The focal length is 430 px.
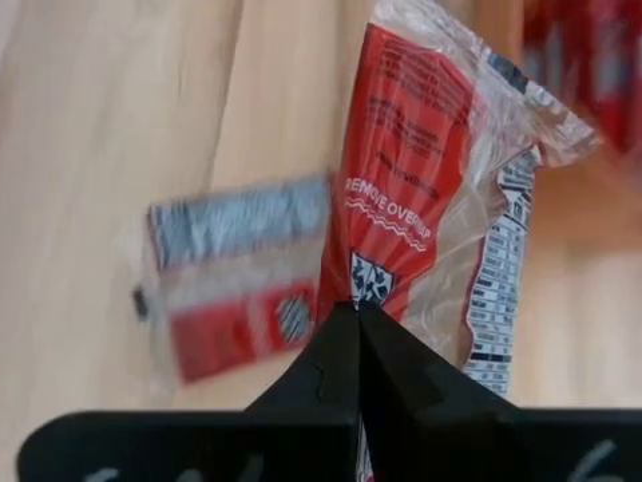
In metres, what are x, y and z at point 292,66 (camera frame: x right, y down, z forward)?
(-0.020, -0.124, 0.309)

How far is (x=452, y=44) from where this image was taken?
0.435 ft

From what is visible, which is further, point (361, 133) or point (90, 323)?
point (90, 323)

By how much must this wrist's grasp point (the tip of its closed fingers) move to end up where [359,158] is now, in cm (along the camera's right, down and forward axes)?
(0.1, -4.1, 0.8)

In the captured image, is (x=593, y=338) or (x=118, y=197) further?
(x=593, y=338)

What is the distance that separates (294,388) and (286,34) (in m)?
0.305

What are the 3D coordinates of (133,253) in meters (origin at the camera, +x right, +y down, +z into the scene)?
(-0.114, 0.008, 0.261)

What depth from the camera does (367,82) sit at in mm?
121

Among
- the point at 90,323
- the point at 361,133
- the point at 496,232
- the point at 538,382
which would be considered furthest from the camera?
the point at 538,382

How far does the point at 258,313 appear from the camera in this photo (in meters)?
0.267

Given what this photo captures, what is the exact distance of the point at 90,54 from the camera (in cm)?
28.5

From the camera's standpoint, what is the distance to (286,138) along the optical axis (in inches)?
11.66

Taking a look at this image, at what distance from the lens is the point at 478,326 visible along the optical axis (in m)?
0.137

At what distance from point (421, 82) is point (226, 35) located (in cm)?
22.5

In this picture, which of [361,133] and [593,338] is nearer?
[361,133]

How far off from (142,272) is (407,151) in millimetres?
195

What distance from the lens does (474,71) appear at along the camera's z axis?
0.444 ft

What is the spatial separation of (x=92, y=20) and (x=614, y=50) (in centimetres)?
32.6

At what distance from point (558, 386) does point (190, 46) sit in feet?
1.119

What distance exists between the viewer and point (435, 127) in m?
0.128

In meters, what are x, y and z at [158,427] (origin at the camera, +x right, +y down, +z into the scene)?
(-0.013, 0.015, 0.035)

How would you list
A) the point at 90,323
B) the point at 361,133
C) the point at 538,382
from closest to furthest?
the point at 361,133 → the point at 90,323 → the point at 538,382

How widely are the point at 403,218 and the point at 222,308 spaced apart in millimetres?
172

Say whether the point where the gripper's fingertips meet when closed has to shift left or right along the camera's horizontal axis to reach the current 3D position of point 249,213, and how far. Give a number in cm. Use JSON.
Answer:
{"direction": "left", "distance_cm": 5.6}

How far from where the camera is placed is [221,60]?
0.301 m

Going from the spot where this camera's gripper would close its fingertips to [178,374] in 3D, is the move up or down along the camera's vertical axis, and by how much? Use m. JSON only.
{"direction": "down", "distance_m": 0.059}

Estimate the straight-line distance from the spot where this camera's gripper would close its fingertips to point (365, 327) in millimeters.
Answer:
21
